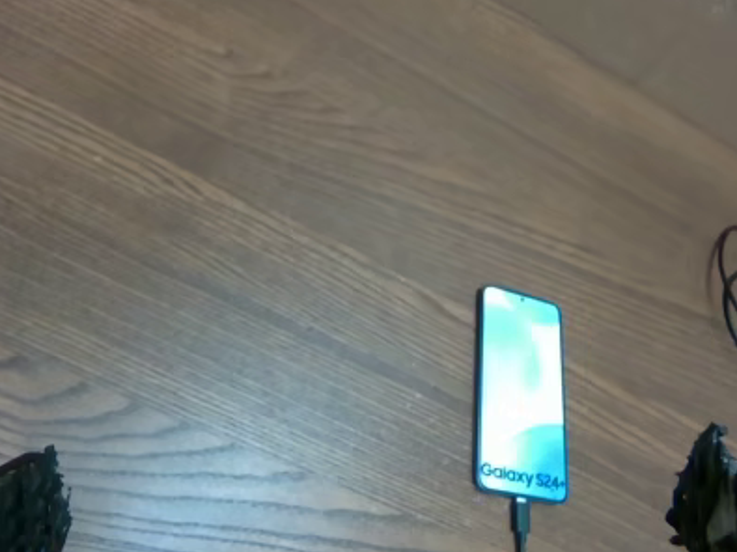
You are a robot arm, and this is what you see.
Q1. how far is the point at (644,293) from the point at (482,109) in real life
A1. Approximately 229 millimetres.

Q2. Which is farther away in this picture, the point at (583,489) or the point at (444,49)?
A2. The point at (444,49).

Q3. Work out how far the point at (347,193) is from the camera's viewpoint.
A3. Approximately 473 millimetres.

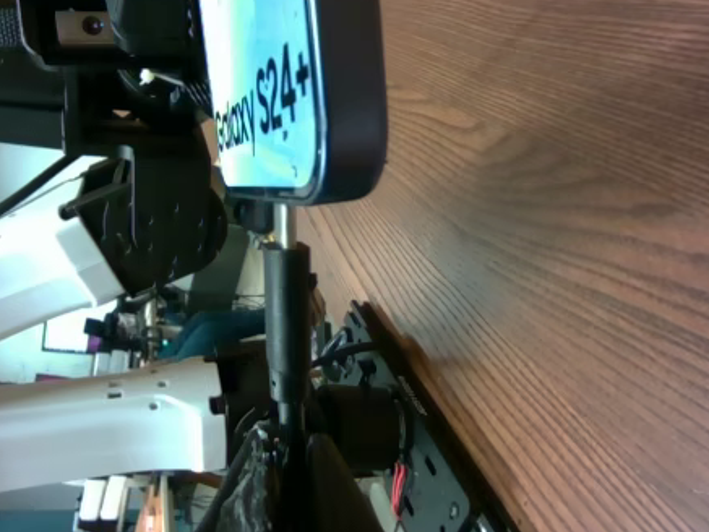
Q4. how far is the point at (103,271) from the point at (531,407) in real life
A4. Approximately 261 millimetres.

Q5. Which is farther away in this picture, the point at (604,107) or the point at (103,271)?
A5. The point at (604,107).

Q6. Work out how far the point at (146,17) is from the camera's viewpoint.
A6. Approximately 138 millimetres.

